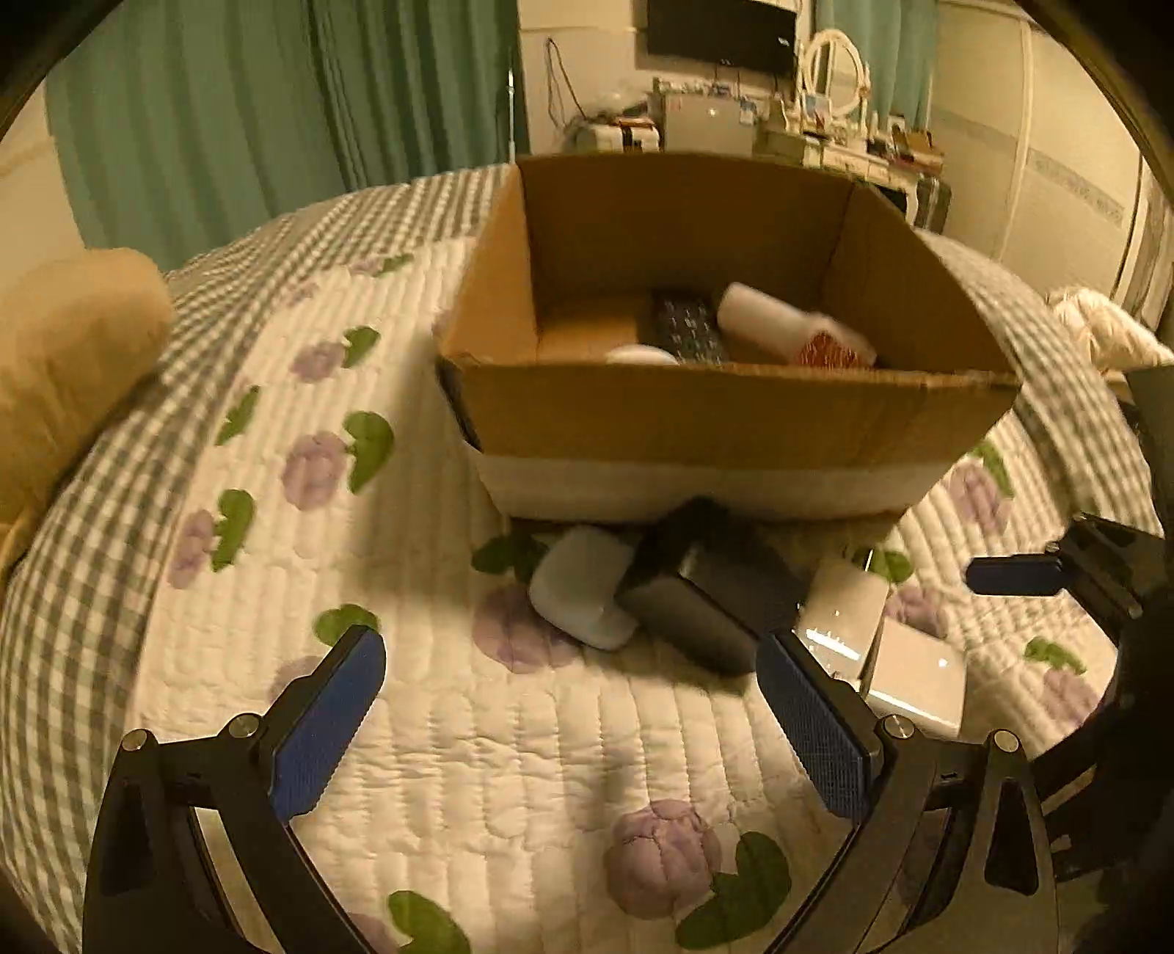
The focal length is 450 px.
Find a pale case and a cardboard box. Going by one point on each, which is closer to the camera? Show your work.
Pale case: at (582, 587), depth ~ 18.0 cm
Cardboard box: at (704, 425), depth ~ 13.5 cm
Comparison: 13.5 < 18.0
Closer to the camera: cardboard box
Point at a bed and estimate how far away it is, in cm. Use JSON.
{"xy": [260, 271], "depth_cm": 35.8}
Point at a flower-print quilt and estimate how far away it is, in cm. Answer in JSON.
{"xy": [456, 734], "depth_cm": 14.7}
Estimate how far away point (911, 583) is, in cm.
18.1
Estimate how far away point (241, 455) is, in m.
0.214
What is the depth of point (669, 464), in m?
0.153
